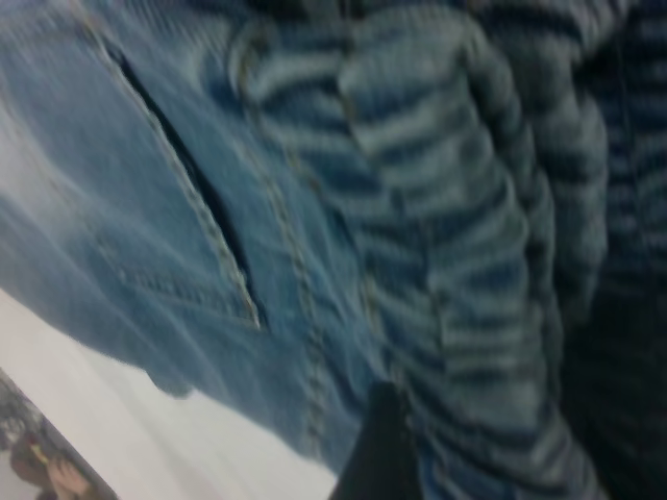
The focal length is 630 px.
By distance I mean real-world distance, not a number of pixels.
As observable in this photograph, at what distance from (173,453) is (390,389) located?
479 mm

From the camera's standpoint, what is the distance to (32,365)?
0.75m

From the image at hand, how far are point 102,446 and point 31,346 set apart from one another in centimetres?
15.7

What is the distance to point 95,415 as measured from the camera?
680 mm

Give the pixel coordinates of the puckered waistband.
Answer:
[469,260]

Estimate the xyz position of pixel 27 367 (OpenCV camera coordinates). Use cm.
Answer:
(-36.6, 13.6, 78.1)

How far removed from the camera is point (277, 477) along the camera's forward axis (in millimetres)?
415

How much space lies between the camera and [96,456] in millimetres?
829

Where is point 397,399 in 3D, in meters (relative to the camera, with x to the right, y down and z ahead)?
(0.012, 0.026, 0.114)

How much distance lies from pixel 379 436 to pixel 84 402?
648 mm

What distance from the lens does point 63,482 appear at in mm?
2276

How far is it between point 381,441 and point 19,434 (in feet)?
9.12

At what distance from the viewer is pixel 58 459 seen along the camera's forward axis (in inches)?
84.32

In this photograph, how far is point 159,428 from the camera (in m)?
0.53

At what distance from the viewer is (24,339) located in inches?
27.08
